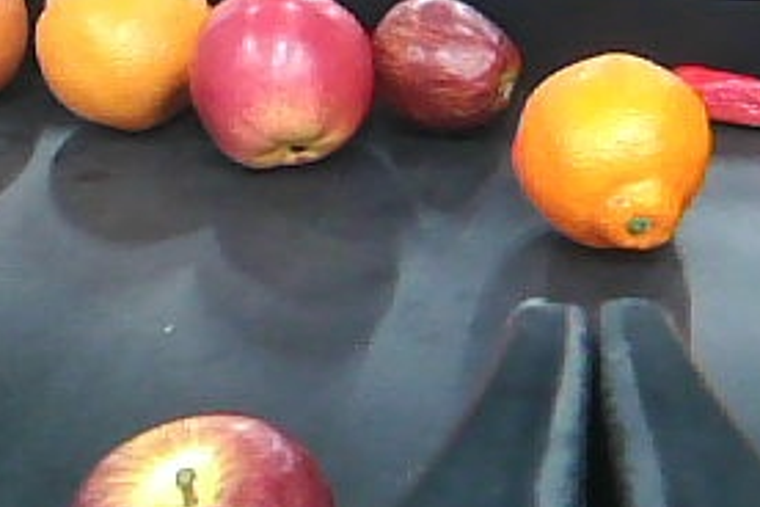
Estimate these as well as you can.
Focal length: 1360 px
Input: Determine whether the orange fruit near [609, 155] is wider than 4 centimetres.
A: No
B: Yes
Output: B
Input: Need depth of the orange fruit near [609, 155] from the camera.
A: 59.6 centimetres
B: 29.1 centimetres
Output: A
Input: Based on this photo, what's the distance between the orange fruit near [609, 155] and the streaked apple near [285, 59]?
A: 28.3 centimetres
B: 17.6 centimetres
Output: B
